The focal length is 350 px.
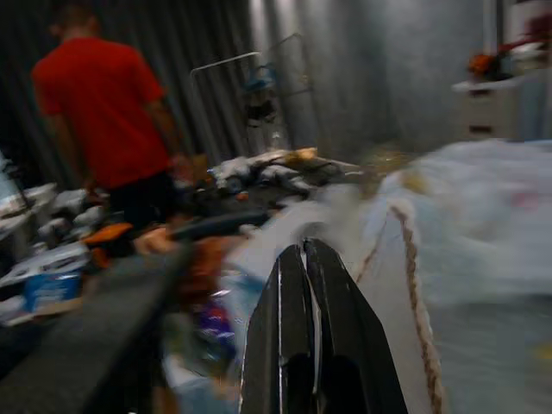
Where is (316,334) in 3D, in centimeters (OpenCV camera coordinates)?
(0.8, 2.7, 7.2)

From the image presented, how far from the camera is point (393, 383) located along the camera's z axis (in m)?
0.066

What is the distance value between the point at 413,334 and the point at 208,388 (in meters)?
0.283

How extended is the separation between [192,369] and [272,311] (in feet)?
1.017

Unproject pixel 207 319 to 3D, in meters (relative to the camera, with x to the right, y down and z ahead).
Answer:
(-0.074, 0.127, 0.376)

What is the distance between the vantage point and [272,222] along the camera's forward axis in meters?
0.356

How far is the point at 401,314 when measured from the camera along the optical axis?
10.7 centimetres

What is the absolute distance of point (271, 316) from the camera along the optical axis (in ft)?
0.247

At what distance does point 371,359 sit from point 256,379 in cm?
2.3

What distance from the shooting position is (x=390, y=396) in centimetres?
6.3

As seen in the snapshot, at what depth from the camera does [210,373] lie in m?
0.341

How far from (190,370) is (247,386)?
314 mm

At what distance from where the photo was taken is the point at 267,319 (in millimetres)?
76

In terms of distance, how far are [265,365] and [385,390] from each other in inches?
0.88

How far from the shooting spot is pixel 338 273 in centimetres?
8.6

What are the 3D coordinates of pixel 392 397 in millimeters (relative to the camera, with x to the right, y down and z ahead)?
(21, 36, 63)

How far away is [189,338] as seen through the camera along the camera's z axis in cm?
36.4
